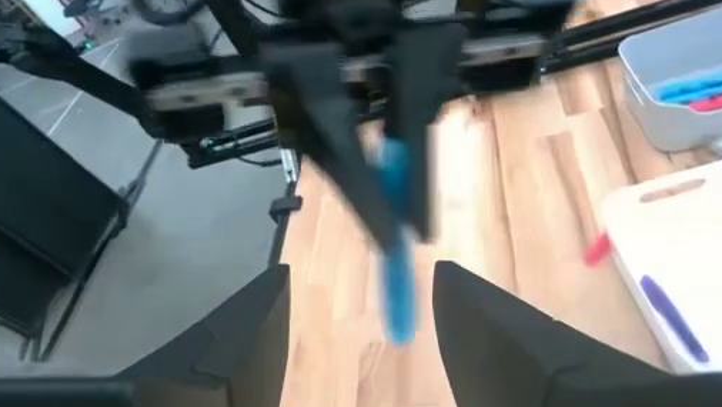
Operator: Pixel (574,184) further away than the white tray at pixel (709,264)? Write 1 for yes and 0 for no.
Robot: 1
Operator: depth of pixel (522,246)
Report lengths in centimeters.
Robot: approximately 57.0 centimeters
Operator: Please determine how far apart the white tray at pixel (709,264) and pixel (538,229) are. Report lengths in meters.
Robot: approximately 0.162 meters
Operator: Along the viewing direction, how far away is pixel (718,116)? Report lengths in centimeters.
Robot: approximately 52.5 centimeters
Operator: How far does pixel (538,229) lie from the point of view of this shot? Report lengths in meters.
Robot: approximately 0.577 meters
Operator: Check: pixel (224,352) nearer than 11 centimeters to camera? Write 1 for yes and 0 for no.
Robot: 1
